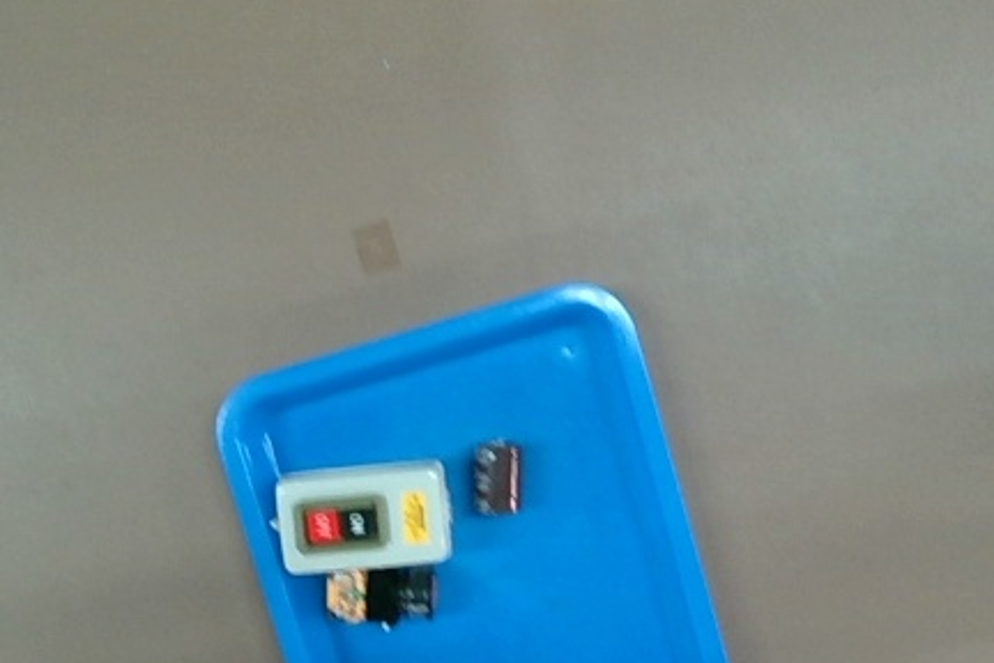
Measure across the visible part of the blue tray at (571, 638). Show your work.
Physical span ≈ 26.0 cm
Edge pixels: (282, 643), (688, 523)
Span in pixels = √((688 − 282)² + (643 − 523)²) = 423 px
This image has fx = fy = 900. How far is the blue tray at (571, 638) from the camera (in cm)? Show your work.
Distance = focal length × physical span ÷ span in pixels = 900 × 26.0 ÷ 423 = 55.3 cm
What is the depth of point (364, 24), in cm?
54.7
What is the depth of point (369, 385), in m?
0.567
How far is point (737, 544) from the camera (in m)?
0.571
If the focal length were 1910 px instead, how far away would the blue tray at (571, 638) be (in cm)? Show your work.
Distance = focal length × physical span ÷ span in pixels = 1910 × 26.0 ÷ 423 = 117.4 cm
